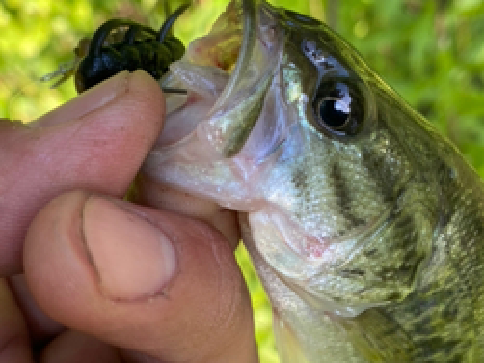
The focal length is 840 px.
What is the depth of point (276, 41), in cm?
11.0
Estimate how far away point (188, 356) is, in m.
0.117
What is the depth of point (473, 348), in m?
0.134
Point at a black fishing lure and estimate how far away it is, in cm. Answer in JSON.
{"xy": [122, 53], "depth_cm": 10.8}
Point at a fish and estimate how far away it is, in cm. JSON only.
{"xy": [363, 273], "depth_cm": 12.0}
